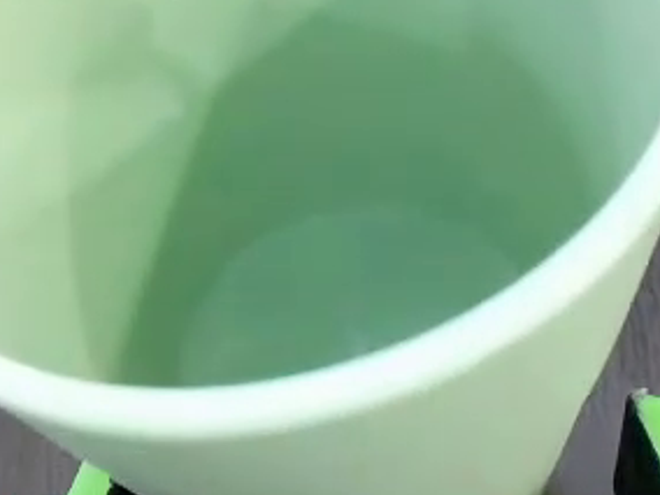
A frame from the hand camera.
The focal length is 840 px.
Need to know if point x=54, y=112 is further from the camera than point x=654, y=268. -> No.
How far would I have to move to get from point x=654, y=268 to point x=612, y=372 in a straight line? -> About 35 mm.
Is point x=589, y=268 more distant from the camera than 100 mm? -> No.
